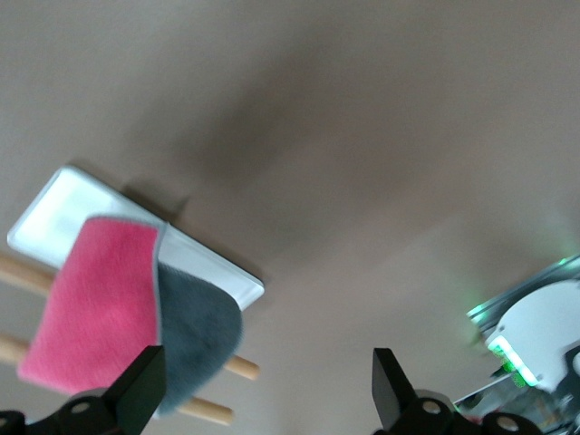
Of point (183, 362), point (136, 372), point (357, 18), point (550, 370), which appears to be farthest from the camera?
point (550, 370)

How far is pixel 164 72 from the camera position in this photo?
278 millimetres

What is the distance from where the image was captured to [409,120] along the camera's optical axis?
334mm

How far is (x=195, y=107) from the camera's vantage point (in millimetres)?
298

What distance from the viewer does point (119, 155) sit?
0.312m

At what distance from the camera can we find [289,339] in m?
0.505

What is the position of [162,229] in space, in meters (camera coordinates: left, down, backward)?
(0.113, 0.007, -0.304)

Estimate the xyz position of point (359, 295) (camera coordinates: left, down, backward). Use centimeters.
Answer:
(-8.9, 10.0, -47.2)

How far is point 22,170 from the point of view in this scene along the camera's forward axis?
30.6cm

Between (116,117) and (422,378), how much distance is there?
0.635 meters

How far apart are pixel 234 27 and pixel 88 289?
224 mm

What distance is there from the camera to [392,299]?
48.8cm

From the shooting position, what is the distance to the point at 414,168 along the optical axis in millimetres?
367

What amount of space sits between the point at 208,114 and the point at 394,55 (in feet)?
0.547

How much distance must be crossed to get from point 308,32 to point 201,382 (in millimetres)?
309

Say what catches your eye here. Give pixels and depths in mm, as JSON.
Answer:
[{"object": "cloth", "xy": [100, 308], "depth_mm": 254}, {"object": "grey backing", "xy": [195, 336], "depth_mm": 310}]

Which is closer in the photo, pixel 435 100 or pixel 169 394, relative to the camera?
pixel 169 394

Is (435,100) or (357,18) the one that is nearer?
(357,18)
